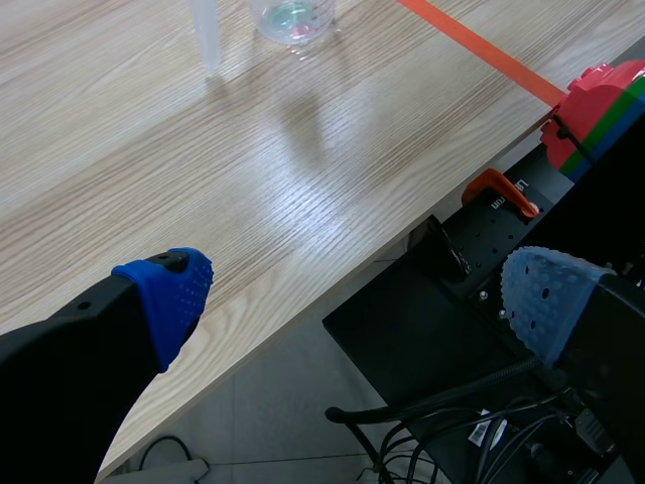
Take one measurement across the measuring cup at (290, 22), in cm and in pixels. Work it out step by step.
Physical size ≈ 6.6 cm
Opposite edges: (255, 22), (331, 22)
Size in pixels = 331 - 255 = 76 px
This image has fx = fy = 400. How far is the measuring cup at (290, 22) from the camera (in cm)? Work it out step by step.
Depth = focal length * physical size / size in pixels = 400 * 6.6 / 76 = 34.7 cm
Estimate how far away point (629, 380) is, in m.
0.079
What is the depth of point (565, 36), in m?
0.342
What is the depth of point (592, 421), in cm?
39.2
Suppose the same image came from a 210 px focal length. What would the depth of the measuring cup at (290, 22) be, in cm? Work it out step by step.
Depth = focal length * physical size / size in pixels = 210 * 6.6 / 76 = 18.2 cm
